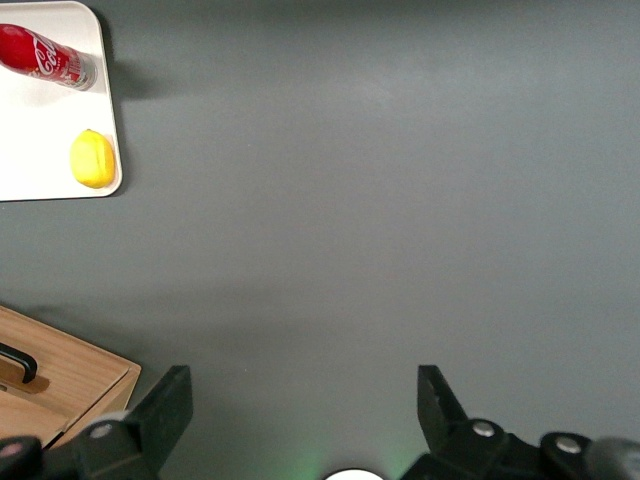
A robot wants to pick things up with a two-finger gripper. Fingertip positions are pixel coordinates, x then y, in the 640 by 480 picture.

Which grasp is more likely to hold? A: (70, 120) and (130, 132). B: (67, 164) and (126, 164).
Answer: B

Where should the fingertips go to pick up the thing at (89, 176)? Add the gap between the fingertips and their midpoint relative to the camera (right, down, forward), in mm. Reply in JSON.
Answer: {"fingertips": [[67, 159], [126, 161]], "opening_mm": 88, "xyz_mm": [-336, -118, 565]}

